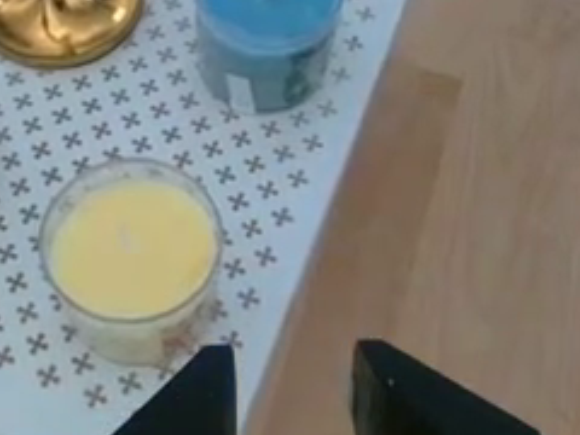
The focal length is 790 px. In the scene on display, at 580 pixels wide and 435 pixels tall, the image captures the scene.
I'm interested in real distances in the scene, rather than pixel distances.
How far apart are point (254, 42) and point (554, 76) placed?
288 millimetres

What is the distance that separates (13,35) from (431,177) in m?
0.25

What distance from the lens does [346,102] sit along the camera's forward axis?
11.56 inches

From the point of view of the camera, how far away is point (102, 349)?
0.23 m

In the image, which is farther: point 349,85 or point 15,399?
point 349,85

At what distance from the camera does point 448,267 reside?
0.42 m

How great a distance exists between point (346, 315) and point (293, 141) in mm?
145

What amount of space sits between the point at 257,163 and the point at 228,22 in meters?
0.05

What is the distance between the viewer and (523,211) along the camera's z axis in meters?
0.44

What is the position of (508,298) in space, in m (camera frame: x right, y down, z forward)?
(0.112, 0.042, 0.418)

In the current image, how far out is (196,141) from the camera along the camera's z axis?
27.9 cm

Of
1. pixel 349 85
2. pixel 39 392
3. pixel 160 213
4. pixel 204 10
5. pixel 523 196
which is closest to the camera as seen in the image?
pixel 160 213

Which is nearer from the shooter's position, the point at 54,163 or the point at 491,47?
the point at 54,163

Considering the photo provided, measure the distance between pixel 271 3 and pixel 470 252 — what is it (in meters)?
0.21

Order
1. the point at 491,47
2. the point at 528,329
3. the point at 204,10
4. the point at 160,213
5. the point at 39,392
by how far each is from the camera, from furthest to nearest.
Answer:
the point at 491,47 > the point at 528,329 > the point at 204,10 > the point at 39,392 > the point at 160,213

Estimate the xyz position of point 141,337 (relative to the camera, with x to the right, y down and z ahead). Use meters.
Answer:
(-0.041, 0.033, 0.211)

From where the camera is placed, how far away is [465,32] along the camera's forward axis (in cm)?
49.4

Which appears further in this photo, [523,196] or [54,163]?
[523,196]

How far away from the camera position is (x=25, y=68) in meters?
0.29

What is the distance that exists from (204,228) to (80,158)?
0.257 feet

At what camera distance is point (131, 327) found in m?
0.20

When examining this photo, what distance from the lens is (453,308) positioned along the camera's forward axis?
1.351 feet

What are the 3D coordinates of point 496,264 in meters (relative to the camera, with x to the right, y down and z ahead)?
(0.108, 0.025, 0.425)
